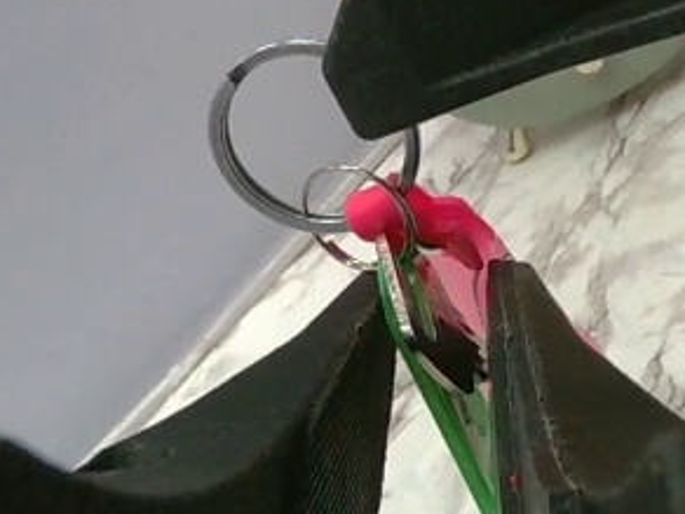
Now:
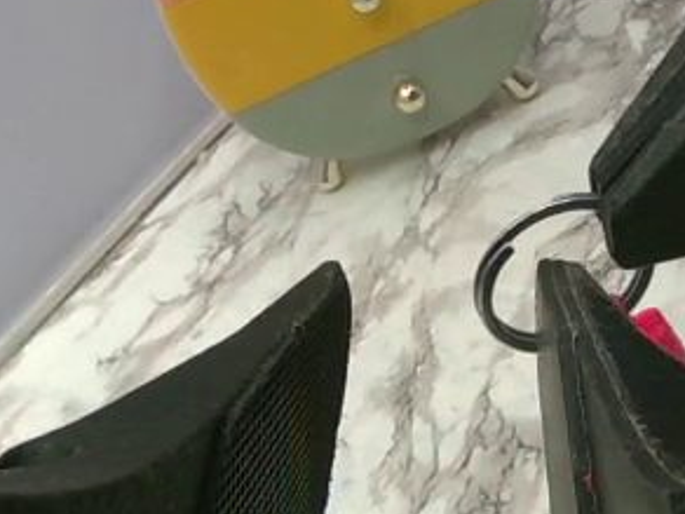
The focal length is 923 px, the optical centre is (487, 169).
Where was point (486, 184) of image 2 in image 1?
[673, 144]
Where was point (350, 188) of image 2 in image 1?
[536, 158]
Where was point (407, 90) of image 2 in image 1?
hidden
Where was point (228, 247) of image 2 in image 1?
hidden
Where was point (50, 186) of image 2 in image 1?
[265, 170]
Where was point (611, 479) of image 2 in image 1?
on the gripper
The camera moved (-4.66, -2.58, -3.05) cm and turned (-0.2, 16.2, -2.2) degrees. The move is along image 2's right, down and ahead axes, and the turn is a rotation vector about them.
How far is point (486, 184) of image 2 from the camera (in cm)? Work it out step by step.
Match in image 1: (673, 144)
Lens distortion: small
With the camera's turn undone = (673, 144) rotated by (0.2, -16.2, 2.2) degrees = (410, 143)
Shift in x = 410 - 486 = -76 px
Pixels from centre = 410 - 487 = -77 px
Depth = (focal length * move right - pixels from centre * move ahead) / shift = (923 * (-4.66) - (-77) * (-3.05)) / (-76) = (-4301.18 - 234.85) / (-76) = -4536.03 / (-76) = 59.7 cm
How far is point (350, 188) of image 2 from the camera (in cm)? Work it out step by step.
Match in image 1: (536, 158)
Lens distortion: small
With the camera's turn undone = (536, 158) rotated by (0.2, -16.2, 2.2) degrees = (272, 151)
Shift in x = 272 - 350 = -78 px
Pixels from centre = 272 - 487 = -215 px
Depth = (focal length * move right - pixels from centre * move ahead) / shift = (923 * (-4.66) - (-215) * (-3.05)) / (-78) = (-4301.18 - 655.75) / (-78) = -4956.93 / (-78) = 63.6 cm
